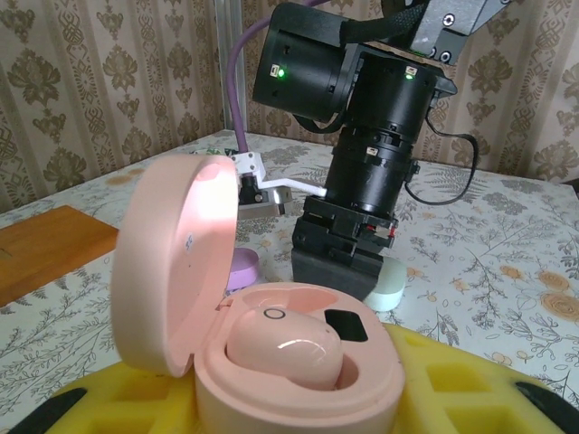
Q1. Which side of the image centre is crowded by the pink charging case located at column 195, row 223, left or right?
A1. left

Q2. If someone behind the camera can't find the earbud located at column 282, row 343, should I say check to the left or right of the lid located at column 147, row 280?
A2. right

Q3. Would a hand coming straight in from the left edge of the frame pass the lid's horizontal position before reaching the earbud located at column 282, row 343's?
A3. yes

